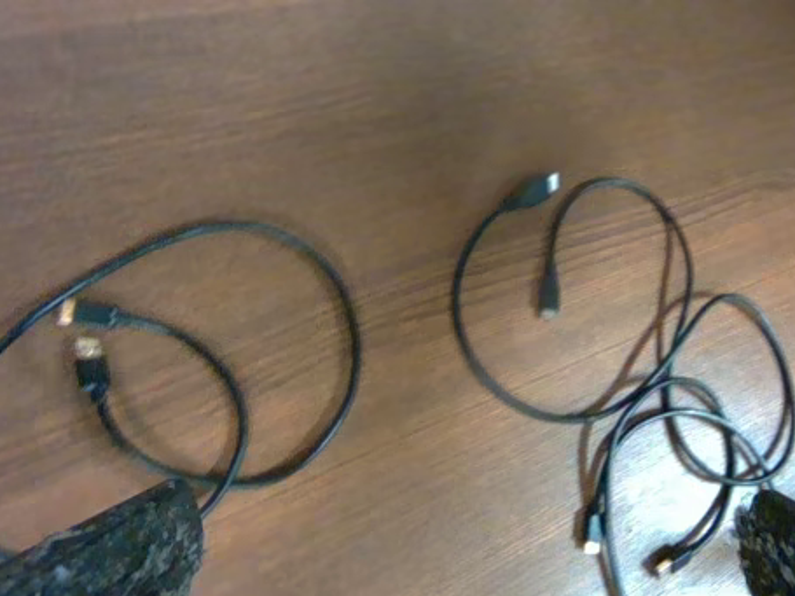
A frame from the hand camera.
lateral correction for the small plug at column 84, row 313: Left
forward distance from fingertips along the approach axis to the small plug at column 84, row 313: 8.8 inches
